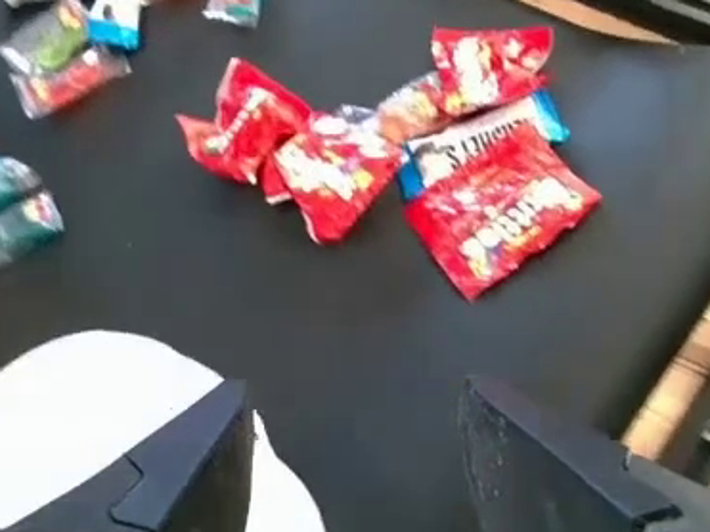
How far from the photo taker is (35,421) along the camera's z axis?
0.803ft

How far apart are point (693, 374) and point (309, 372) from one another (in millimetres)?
189

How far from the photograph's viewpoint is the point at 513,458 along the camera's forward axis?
0.275 ft

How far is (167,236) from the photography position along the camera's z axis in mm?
368

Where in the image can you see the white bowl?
(94, 456)

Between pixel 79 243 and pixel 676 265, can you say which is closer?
pixel 676 265

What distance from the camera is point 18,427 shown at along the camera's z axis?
0.24 meters

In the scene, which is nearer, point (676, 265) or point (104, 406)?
point (104, 406)

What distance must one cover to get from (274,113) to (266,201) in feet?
0.18

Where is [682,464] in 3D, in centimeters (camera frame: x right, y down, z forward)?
(14.5, 8.9, 28.2)

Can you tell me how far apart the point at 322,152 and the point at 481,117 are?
0.09 metres

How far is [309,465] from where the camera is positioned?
0.31 metres

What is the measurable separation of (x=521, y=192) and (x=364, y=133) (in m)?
0.10

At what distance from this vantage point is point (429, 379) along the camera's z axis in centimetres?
31.3

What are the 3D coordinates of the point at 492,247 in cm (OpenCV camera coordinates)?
(6.9, -0.9, 32.1)

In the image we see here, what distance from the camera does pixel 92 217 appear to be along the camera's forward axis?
1.245ft

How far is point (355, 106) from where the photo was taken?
1.264 feet
